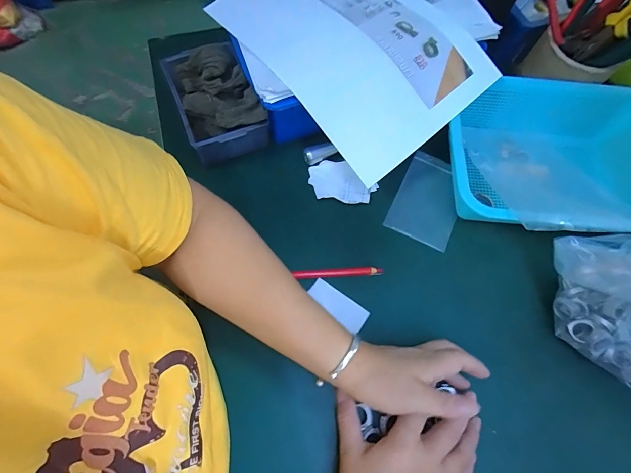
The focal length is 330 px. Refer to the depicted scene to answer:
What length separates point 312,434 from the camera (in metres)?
0.331

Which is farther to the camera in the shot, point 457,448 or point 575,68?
point 575,68

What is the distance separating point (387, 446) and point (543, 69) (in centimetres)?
46.6

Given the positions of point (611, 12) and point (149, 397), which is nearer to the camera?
point (149, 397)

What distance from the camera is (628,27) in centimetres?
36.3

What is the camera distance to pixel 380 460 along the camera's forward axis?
281mm

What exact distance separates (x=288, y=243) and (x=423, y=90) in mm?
231

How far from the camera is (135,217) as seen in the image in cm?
20.6

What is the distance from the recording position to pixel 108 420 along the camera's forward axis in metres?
0.174

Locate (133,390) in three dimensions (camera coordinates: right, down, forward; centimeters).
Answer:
(-10.0, 8.5, 18.3)

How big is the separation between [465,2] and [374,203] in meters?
0.262

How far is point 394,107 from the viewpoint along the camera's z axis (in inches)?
14.77

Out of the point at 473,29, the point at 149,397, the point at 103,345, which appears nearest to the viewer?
the point at 103,345

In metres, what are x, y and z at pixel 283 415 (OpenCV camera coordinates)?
(-0.032, 0.180, 0.333)

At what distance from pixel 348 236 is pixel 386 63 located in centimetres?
20.0

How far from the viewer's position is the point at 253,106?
0.385m

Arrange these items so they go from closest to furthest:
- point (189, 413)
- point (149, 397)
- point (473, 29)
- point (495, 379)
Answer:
1. point (149, 397)
2. point (189, 413)
3. point (495, 379)
4. point (473, 29)

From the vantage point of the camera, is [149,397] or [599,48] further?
[599,48]

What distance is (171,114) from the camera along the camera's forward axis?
484 millimetres

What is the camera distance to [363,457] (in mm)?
287

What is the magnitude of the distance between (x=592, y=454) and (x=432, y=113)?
0.387m

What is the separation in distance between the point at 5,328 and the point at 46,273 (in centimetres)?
2.5

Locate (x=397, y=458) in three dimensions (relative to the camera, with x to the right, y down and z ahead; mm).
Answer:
(69, 187, 280)
